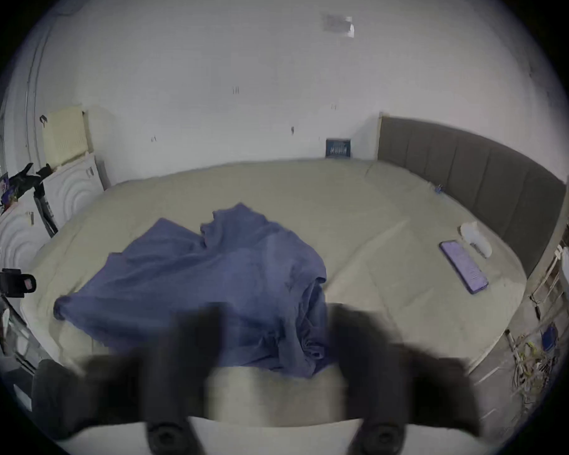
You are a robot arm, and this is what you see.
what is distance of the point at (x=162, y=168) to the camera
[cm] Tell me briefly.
Depth: 105.1 cm.
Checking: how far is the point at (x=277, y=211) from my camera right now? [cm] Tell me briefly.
Maybe 48.8 cm.
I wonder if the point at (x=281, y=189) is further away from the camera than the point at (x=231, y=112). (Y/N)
N.
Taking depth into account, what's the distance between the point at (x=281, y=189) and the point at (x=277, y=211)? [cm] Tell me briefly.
roughly 16.3 cm
